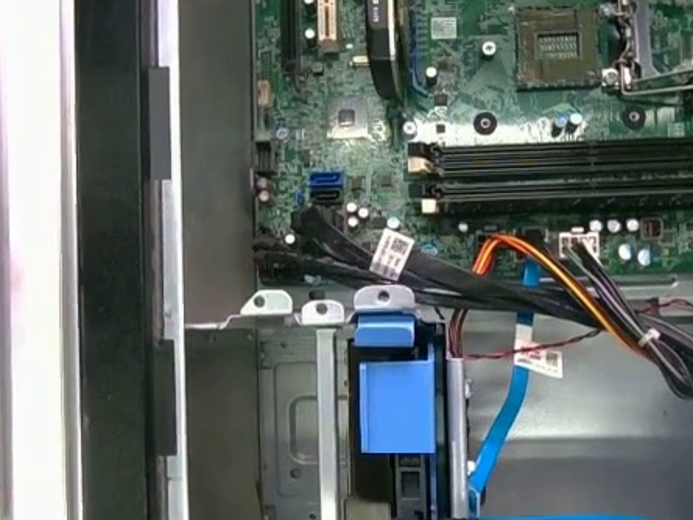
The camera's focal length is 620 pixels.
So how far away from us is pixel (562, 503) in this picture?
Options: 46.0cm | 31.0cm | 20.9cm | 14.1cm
31.0cm
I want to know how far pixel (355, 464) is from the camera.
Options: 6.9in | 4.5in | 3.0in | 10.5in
6.9in
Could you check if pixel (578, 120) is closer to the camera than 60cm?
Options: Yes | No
Yes
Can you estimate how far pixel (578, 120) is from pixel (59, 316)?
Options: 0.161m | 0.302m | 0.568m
0.302m
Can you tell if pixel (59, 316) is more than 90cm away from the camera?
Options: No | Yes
No
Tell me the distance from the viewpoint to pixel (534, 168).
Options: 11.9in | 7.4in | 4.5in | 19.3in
11.9in
